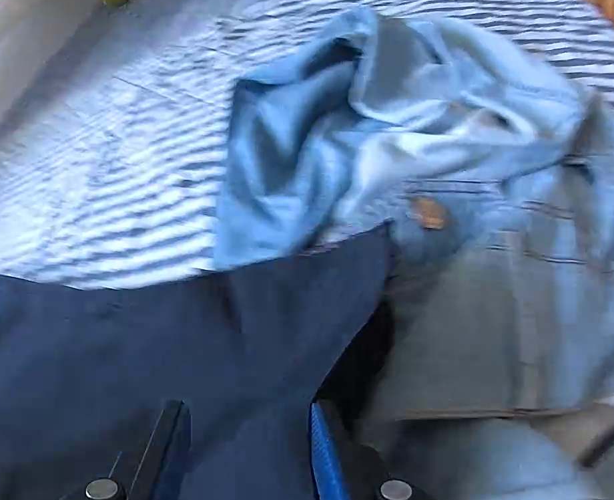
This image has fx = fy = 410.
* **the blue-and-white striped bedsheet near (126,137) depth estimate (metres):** 0.47
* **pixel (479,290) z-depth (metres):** 0.17
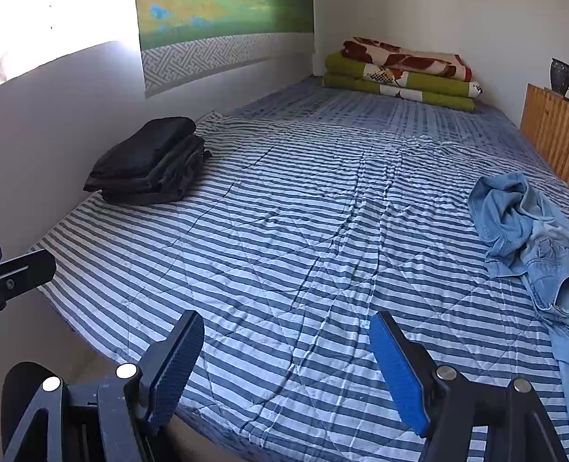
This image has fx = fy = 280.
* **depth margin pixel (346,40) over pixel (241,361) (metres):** 1.16
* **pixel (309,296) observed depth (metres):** 0.36
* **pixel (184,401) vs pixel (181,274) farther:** pixel (181,274)
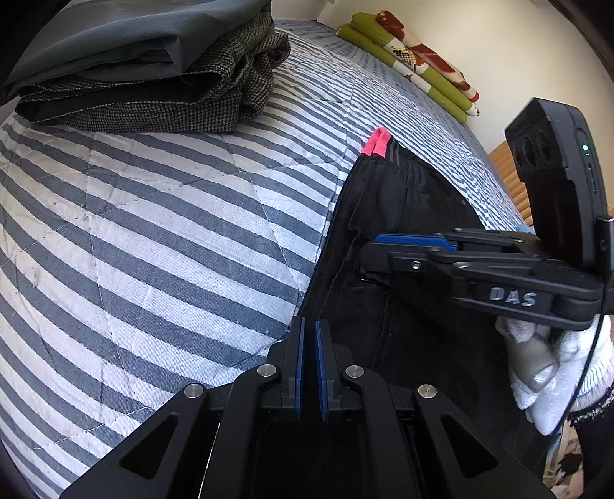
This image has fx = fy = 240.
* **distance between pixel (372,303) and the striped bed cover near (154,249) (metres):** 0.14
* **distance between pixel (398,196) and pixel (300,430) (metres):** 0.21
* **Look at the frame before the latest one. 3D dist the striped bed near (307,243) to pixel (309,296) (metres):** 0.10
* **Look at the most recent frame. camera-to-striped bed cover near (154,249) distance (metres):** 0.10
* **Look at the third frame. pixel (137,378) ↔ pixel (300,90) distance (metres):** 0.32
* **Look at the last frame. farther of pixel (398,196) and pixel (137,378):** pixel (398,196)
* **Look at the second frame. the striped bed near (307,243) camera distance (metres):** 0.43
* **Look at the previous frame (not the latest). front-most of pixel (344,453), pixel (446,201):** pixel (344,453)
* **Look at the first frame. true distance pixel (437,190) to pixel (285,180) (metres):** 0.11
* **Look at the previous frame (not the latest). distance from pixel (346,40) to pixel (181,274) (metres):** 1.72
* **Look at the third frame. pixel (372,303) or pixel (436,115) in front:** pixel (372,303)
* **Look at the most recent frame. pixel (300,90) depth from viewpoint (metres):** 0.24
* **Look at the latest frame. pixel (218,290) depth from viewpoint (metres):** 0.11
